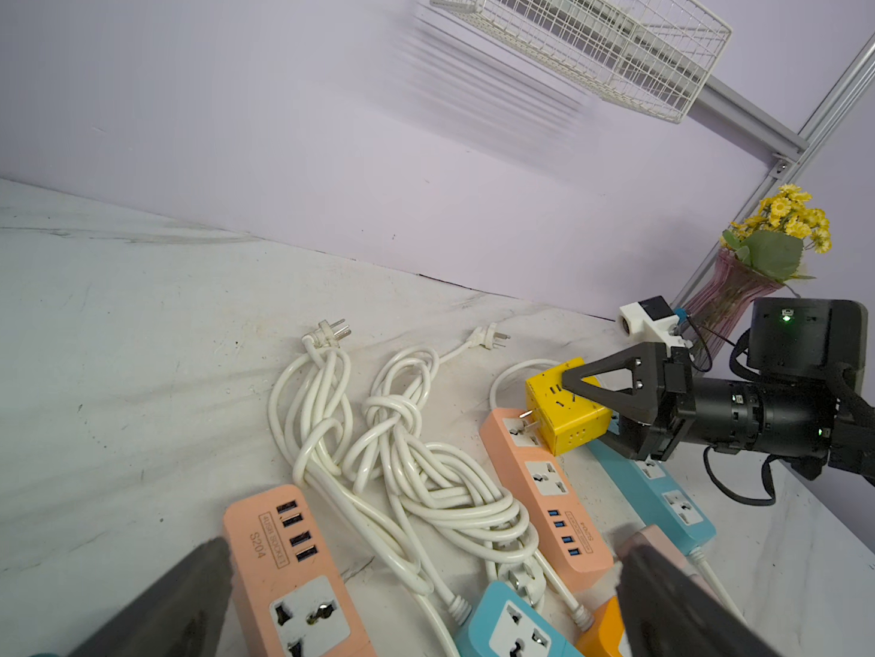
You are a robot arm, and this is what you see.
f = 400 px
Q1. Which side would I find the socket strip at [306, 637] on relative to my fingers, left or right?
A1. Left

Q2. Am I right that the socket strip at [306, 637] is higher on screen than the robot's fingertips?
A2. No

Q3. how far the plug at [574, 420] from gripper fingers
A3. Roughly 31.8cm

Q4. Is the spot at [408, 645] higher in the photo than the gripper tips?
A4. No

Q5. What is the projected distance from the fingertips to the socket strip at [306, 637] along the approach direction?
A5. Roughly 5.9cm

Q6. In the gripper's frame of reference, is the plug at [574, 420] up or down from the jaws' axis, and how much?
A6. Down by 14.9cm

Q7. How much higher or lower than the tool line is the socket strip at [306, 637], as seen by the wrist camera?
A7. Down by 13.7cm

